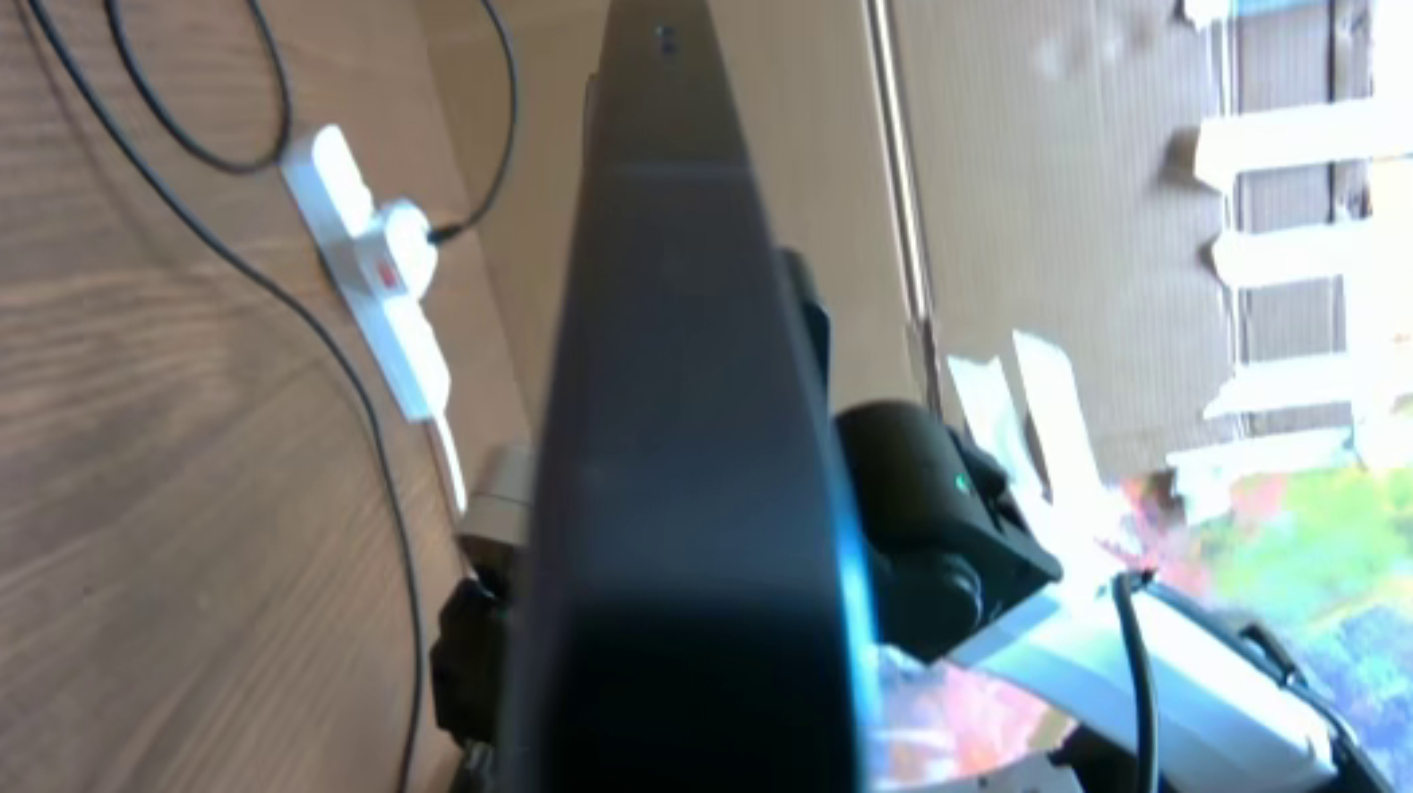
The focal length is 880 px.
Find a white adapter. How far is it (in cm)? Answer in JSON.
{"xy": [380, 256], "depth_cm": 53.9}
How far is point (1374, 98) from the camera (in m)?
0.794
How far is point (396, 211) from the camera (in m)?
0.552
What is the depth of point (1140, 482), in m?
0.924
